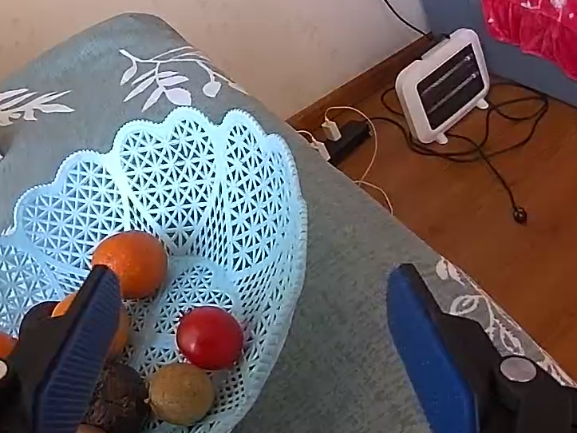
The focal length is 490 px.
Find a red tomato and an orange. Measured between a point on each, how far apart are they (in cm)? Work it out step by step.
Red tomato: at (207, 333), depth ≈ 18.4 cm
Orange: at (132, 254), depth ≈ 22.9 cm
Gap across the image ≈ 4.5 cm
Depth gap = 22.9 - 18.4 = 4.5 cm
Distance = sqrt(gap across the image^2 + depth gap^2) = sqrt(4.5^2 + 4.5^2) = 6.4 cm
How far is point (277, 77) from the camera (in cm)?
149.3
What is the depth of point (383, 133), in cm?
144.7
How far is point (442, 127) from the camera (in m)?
1.31
